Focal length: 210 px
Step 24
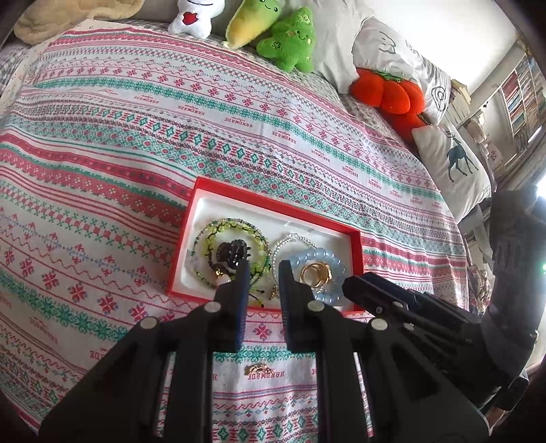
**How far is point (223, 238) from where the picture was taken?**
164 millimeters.

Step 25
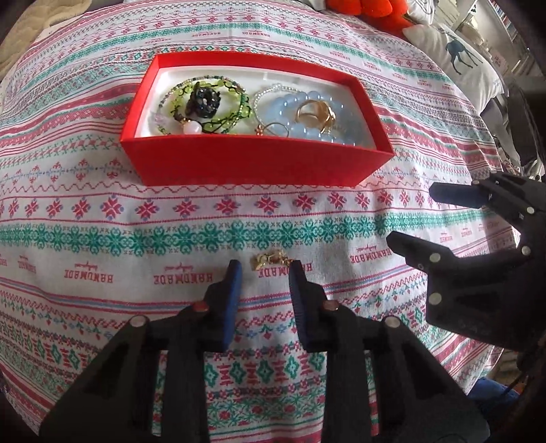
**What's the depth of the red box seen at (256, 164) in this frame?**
128 millimeters.

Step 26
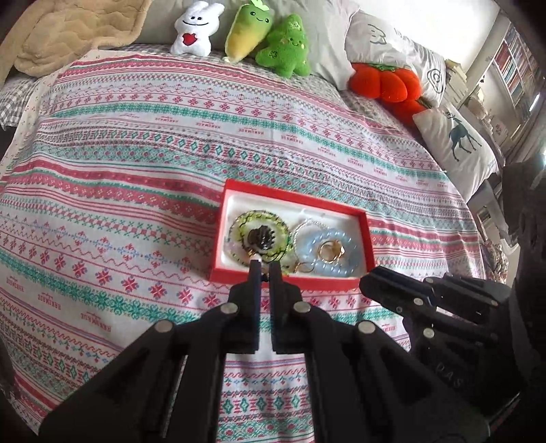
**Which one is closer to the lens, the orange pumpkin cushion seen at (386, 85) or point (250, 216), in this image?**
Point (250, 216).

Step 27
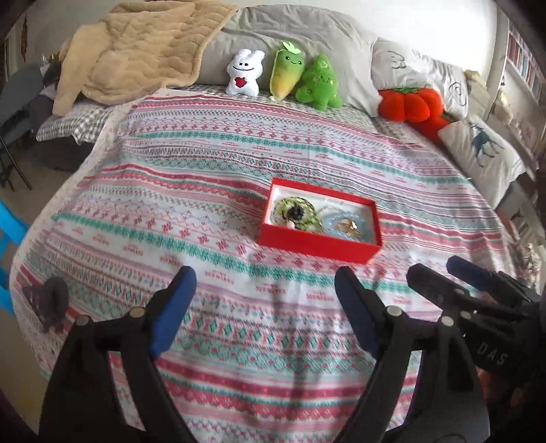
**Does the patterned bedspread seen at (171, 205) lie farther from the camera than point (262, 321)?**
Yes.

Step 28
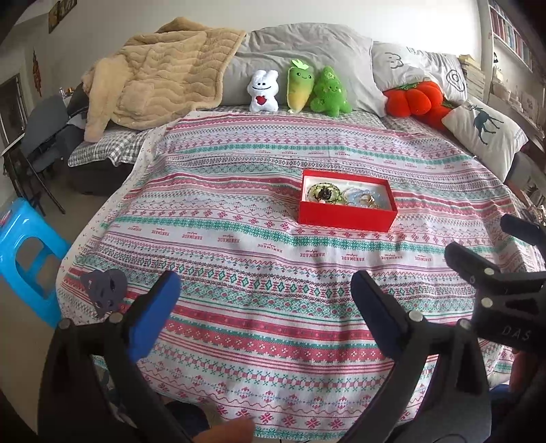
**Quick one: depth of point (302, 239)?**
347 millimeters.

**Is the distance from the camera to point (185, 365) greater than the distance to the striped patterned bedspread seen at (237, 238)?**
No.

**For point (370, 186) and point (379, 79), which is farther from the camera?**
Point (379, 79).

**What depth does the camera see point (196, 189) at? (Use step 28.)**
430 millimeters.

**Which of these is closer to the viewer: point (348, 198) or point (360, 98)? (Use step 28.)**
Point (348, 198).

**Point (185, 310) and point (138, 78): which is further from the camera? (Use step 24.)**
Point (138, 78).

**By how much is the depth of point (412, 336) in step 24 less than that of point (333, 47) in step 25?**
184 millimeters.

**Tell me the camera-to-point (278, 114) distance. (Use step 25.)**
135 millimeters.

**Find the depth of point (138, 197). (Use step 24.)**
172 millimeters.

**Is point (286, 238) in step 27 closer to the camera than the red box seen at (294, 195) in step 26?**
No.

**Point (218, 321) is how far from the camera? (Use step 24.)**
68 millimeters.

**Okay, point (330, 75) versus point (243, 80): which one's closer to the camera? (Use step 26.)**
Point (243, 80).

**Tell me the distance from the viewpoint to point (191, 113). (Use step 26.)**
305 millimeters.

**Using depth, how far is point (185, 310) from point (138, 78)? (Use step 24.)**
319 millimeters.

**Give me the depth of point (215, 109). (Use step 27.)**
492 millimeters.

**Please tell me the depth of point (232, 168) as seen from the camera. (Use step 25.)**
131 millimeters.

